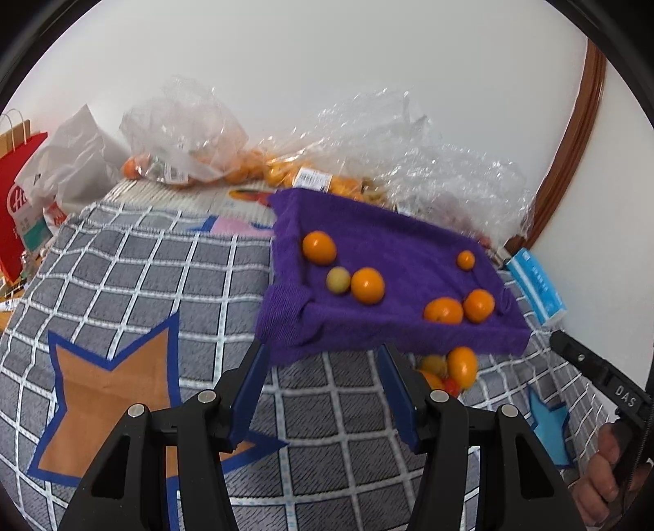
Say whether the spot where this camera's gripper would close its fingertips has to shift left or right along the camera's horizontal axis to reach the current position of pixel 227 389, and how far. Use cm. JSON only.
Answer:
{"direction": "left", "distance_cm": 3.2}

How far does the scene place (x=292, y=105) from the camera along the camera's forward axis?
0.358 metres

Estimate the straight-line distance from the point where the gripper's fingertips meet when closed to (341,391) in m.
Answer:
0.062

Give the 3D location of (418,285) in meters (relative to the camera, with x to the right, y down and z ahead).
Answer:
(0.117, 0.002, 0.292)

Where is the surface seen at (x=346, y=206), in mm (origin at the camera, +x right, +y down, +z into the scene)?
(32, -106, 328)

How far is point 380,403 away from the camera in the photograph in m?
0.173

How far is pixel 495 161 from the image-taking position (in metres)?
0.270

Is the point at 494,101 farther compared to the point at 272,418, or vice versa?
the point at 494,101

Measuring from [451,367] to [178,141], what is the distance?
369mm

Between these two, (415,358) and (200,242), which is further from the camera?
(200,242)

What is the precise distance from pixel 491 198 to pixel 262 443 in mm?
456

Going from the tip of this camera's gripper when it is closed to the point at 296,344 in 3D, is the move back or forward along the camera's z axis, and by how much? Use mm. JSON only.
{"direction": "forward", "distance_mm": 43}

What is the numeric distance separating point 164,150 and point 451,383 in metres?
0.376

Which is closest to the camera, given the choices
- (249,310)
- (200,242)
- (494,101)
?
(249,310)

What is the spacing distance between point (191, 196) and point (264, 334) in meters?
0.245

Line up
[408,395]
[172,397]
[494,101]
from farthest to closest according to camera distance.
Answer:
[494,101] → [172,397] → [408,395]

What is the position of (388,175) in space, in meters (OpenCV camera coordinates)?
(0.112, -0.184, 0.387)

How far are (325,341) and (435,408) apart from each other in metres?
0.128

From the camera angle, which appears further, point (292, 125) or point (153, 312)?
point (292, 125)

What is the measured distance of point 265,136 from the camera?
0.381 m

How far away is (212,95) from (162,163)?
119 millimetres

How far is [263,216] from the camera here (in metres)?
0.302

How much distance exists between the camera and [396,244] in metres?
0.345

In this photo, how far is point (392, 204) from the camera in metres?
0.380

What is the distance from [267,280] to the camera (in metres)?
0.222

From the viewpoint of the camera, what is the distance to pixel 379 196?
15.09 inches

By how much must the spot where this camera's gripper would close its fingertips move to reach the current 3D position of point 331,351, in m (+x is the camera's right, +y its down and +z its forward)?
(0.007, 0.019, 0.064)
